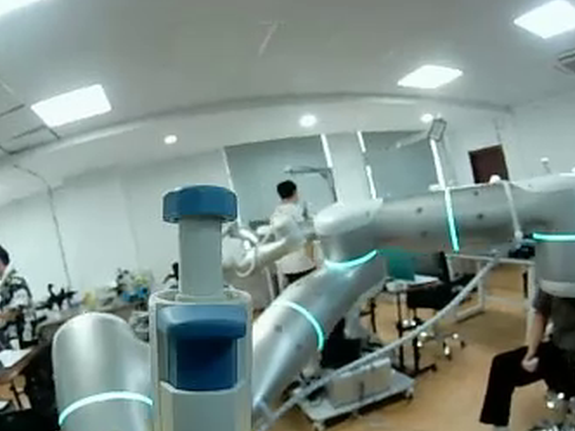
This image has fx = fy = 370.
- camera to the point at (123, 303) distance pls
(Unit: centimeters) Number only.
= 366.3
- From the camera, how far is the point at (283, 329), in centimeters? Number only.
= 49.1
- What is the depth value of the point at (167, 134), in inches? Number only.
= 159.8
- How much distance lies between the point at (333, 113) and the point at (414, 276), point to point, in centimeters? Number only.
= 286.2
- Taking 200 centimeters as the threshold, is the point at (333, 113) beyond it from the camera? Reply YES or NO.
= YES
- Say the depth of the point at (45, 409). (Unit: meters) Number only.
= 1.657
